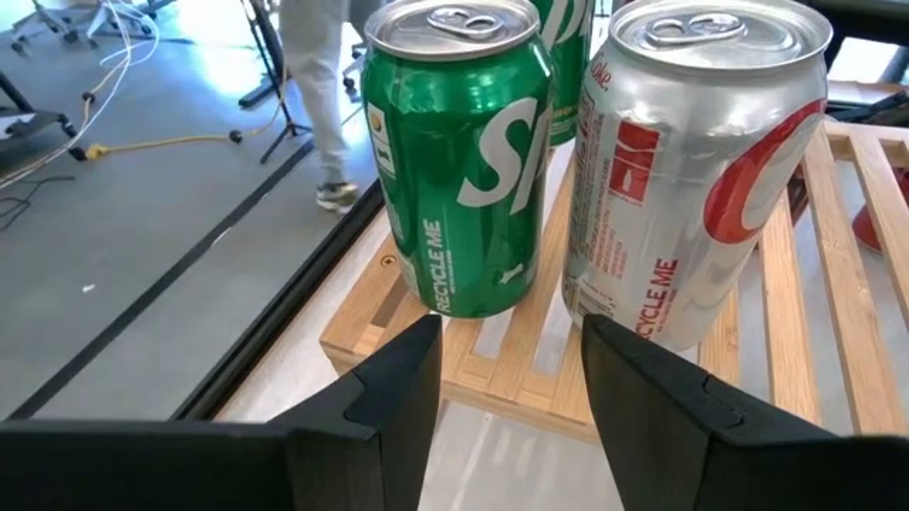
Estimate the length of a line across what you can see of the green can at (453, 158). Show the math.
Physical span: about 5.9 cm
Opposite edges: (375, 158), (546, 158)
Span in the image = 546 - 375 = 171 px
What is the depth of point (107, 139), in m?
2.444
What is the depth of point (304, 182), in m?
2.040
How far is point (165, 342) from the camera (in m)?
1.449
